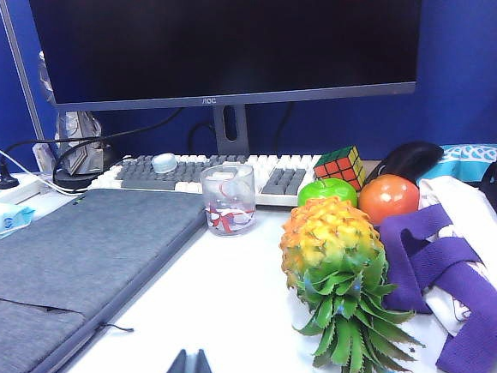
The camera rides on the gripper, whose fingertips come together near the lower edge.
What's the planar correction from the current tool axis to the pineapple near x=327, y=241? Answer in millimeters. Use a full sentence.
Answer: In gripper coordinates, pointing the fingers straight at the pineapple near x=327, y=241 calls for a shift of 91 millimeters to the right and 122 millimeters down.
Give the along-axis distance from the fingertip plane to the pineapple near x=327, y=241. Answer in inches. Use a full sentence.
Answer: The along-axis distance from the fingertips to the pineapple near x=327, y=241 works out to 8.3 inches.
